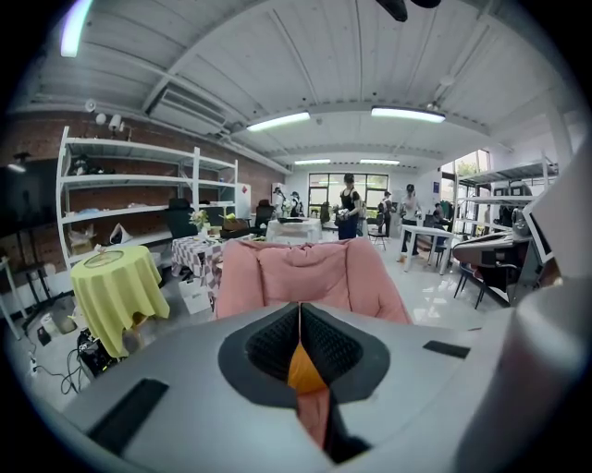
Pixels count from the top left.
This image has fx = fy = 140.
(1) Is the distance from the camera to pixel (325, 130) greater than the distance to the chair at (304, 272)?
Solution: Yep.
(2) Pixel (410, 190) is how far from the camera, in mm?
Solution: Depth: 2552 millimetres.
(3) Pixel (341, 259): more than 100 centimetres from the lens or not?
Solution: Nope.
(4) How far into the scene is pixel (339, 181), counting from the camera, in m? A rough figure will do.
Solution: 4.66 metres or so.
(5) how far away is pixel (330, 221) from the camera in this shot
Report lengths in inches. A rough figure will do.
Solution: Maybe 223 inches.
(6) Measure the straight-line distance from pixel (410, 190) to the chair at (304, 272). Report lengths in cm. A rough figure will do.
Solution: Roughly 338 centimetres.
